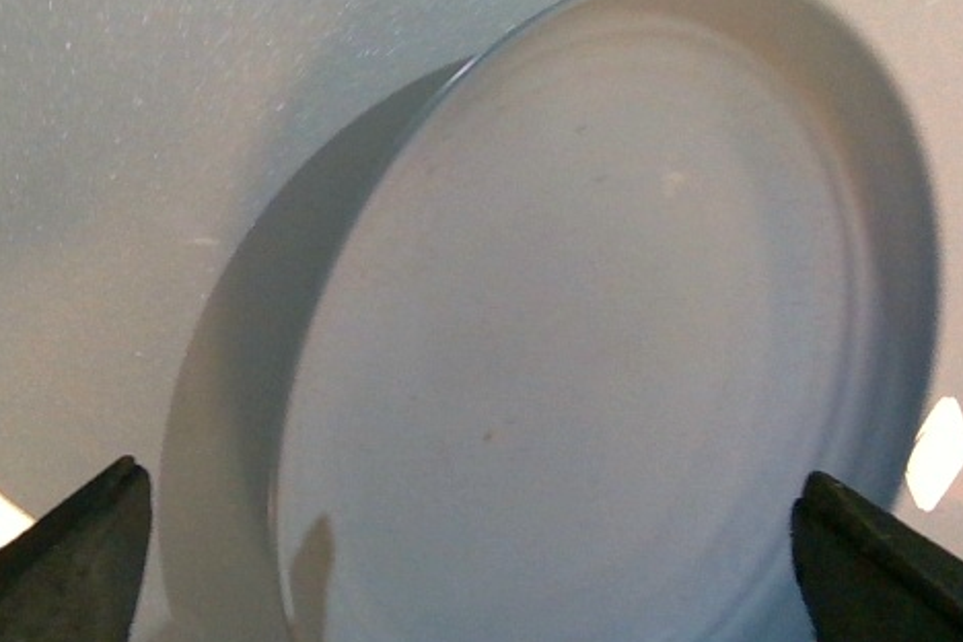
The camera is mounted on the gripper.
### how far in front of the tool tip is the plate at x=628, y=297, along the approach
In centimeters, please.
Still 10.2 cm.

### Find the left/right offset of the plate at x=628, y=297 relative to the tips of the gripper. In centimeters, please.
5.0 cm to the right to line up with the plate at x=628, y=297.

